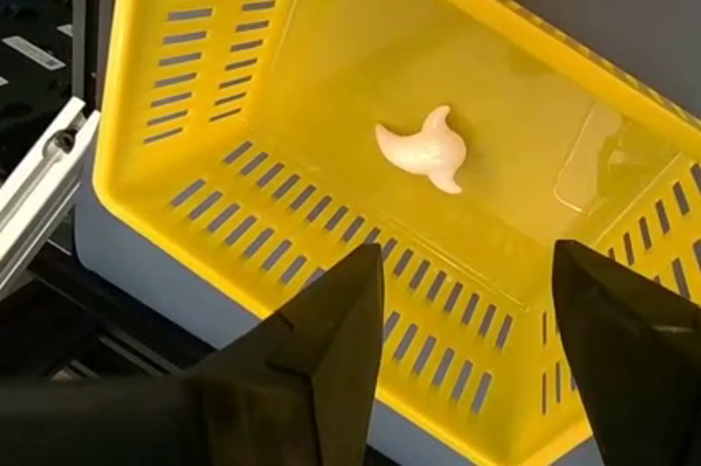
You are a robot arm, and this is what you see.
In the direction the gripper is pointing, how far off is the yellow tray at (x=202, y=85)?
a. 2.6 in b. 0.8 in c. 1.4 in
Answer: a
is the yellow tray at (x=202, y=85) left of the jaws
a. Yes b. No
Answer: a
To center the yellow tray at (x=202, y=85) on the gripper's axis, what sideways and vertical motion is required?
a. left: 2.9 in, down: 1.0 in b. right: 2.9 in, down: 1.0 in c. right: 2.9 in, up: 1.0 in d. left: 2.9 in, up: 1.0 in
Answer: d
